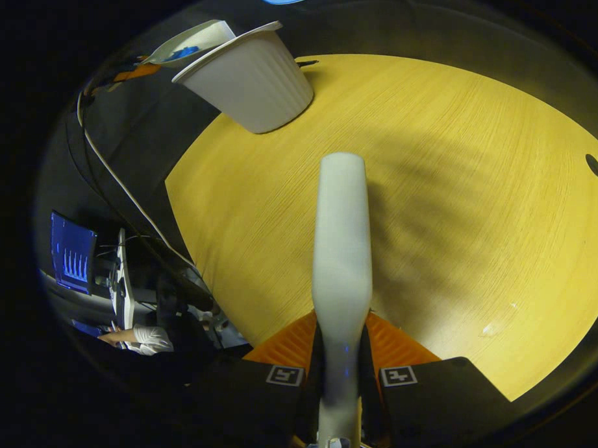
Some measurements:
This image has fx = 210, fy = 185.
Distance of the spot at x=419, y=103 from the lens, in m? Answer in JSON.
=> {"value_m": 0.226}
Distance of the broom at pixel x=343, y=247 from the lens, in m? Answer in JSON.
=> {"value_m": 0.110}
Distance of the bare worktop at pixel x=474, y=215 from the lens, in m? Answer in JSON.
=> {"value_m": 0.160}
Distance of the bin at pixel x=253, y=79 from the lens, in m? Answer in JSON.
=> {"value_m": 0.230}
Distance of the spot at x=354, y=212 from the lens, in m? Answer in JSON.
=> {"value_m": 0.119}
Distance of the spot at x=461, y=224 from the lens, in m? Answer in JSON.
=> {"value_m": 0.166}
